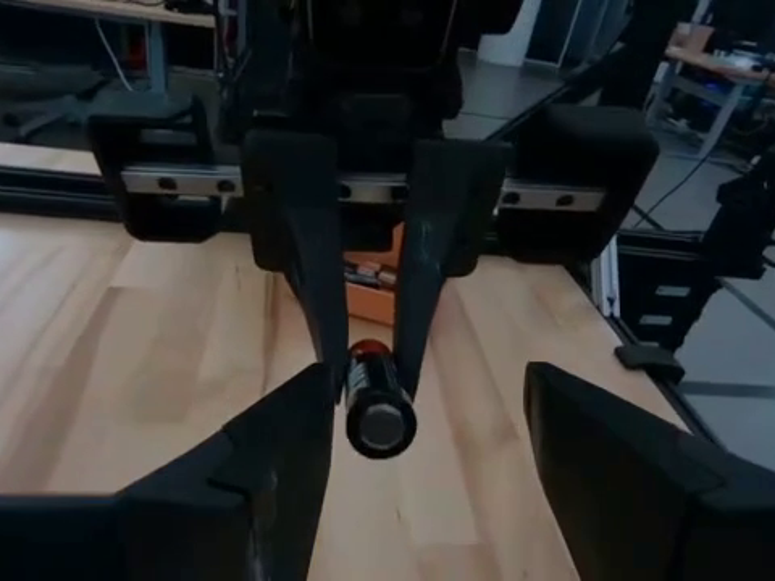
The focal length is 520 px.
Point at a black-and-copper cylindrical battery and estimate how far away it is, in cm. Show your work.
Position in the image: (380, 410)
Endpoints: (346, 398), (409, 398)
Span in pixels = 409 - 346 = 63 px
True span ≈ 1.3 cm
Distance = focal length * true span / span in pixels = 520 * 1.3 / 63 = 10.7 cm
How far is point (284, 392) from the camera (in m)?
0.088
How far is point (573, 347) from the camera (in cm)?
48.2
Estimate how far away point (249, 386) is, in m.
0.378
